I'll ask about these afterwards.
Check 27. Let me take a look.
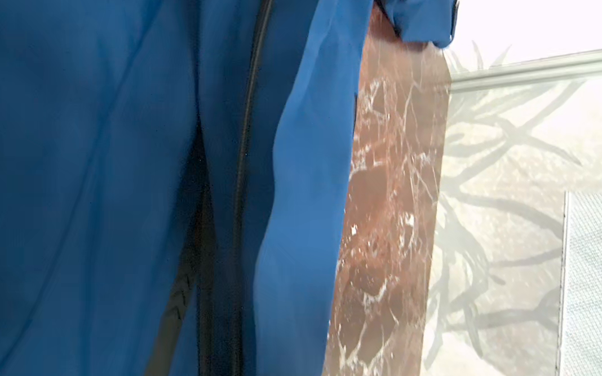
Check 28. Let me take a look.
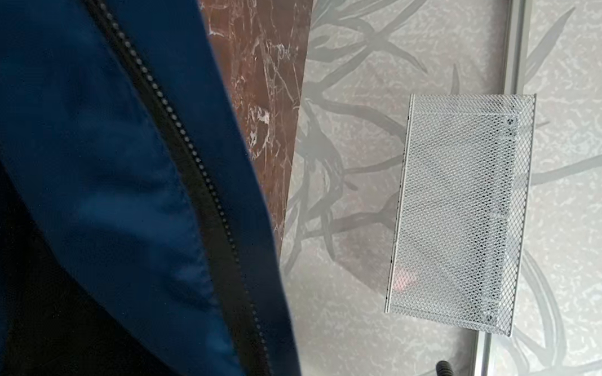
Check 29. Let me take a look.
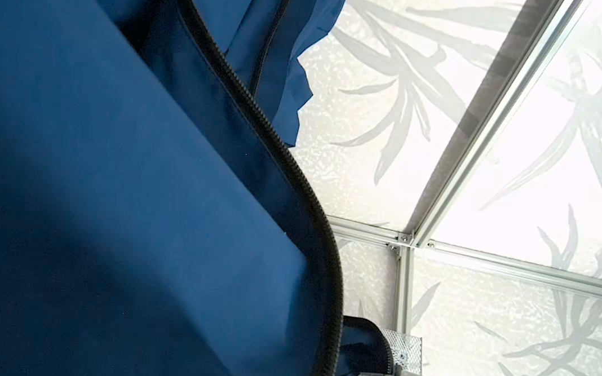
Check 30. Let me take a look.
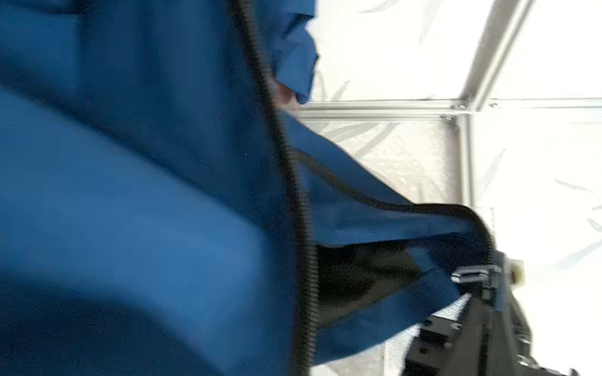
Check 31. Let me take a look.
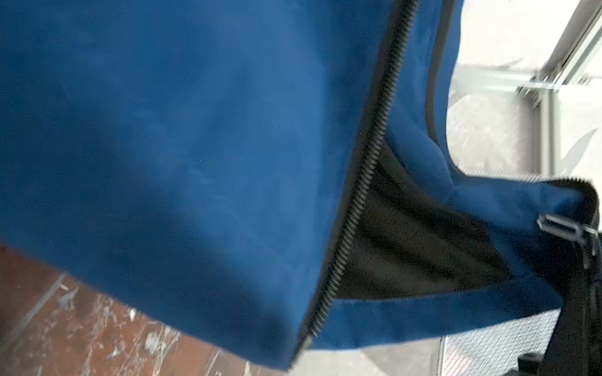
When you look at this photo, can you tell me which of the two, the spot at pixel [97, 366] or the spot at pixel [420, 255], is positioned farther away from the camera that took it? The spot at pixel [420, 255].
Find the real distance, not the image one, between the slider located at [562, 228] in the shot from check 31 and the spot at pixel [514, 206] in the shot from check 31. Around 2.3 centimeters.
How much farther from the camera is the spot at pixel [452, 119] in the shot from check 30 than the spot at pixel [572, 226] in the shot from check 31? 70.5 centimeters.
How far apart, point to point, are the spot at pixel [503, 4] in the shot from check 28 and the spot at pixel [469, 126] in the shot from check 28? Around 27.0 centimeters.
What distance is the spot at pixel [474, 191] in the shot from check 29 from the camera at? Around 83.6 centimeters.
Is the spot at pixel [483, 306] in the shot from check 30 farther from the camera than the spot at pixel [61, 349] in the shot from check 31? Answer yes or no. Yes.
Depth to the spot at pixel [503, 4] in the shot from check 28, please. Around 77.5 centimeters.
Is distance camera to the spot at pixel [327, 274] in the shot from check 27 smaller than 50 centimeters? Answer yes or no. Yes.
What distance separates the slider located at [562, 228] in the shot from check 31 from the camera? Around 21.4 centimeters.
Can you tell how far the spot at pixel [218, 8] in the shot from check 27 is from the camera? Around 16.6 centimeters.
